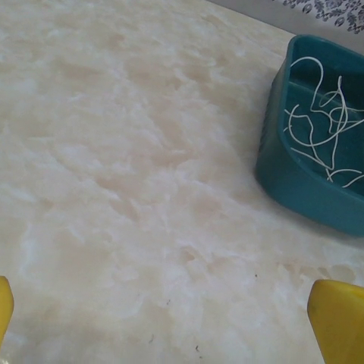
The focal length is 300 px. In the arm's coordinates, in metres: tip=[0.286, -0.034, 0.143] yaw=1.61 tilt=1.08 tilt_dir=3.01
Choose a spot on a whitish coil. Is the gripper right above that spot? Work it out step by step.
Whitish coil: pixel (331, 129)
Going straight down, the gripper lands at: (102, 341)
Gap right in the image ~ 0.265 m
Gap up in the image ~ 0.252 m
Image right, in the arm's axes = (cos(yaw), sin(yaw)) = (cos(1.61), sin(1.61)) = (-0.039, 0.999)
Image up, in the arm's axes = (-sin(yaw), cos(yaw)) = (-0.999, -0.039)
Move = gap right * image right + gap up * image up = 0.265 * (-0.039, 0.999) + 0.252 * (-0.999, -0.039) = (-0.262, 0.255) m
Target = tip + move = (0.286, -0.034) + (-0.262, 0.255) = (0.024, 0.221) m
Length of the move = sqrt((-0.262)**2 + 0.255**2) = 0.366 m
Lined up (within 0.02 m)? 0.366 >= 0.02, so no
